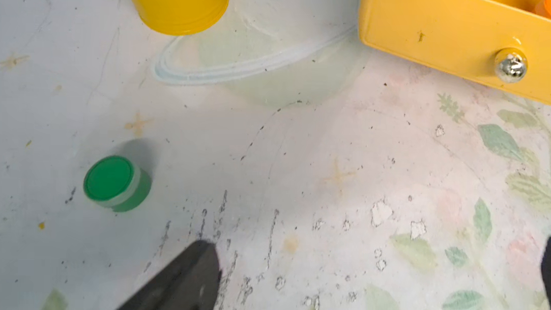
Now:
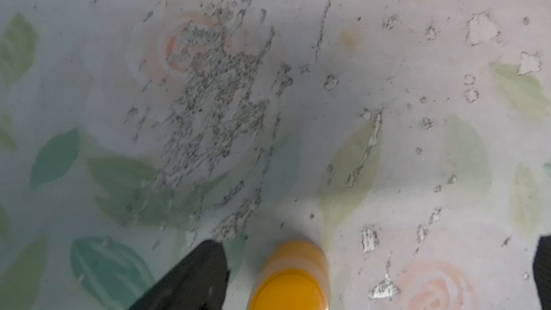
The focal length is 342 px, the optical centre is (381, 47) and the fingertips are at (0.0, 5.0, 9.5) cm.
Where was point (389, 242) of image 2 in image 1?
out of view
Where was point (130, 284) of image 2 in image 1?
out of view
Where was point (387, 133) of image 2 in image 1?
out of view
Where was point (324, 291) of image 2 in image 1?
out of view
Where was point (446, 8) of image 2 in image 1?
[355, 204]
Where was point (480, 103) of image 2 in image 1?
[388, 269]
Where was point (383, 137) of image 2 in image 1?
out of view
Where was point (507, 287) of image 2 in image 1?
out of view
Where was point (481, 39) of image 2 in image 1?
[381, 220]
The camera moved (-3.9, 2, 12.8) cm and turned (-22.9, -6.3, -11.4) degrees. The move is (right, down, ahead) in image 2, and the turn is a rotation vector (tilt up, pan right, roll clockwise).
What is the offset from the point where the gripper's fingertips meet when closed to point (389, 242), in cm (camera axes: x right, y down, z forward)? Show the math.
Same point in image 1: out of view, so can't triangulate
Depth: about 17.6 cm
Right of the camera: about 0.4 cm
Down from the camera: about 9.3 cm
From the fingertips = (right, down, depth) - fingertips = (0.4, 9.3, 17.6) - (0.0, 5.0, 9.5) = (0.4, 4.3, 8.1) cm
Between the fingers? no
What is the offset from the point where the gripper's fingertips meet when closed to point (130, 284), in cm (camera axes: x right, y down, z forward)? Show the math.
Same point in image 1: out of view, so can't triangulate
Depth: about 15.4 cm
Right of the camera: about -11.3 cm
Down from the camera: about 9.9 cm
From the fingertips = (right, down, depth) - fingertips = (-11.3, 9.9, 15.4) - (0.0, 5.0, 9.5) = (-11.3, 4.9, 5.9) cm
Between the fingers? no
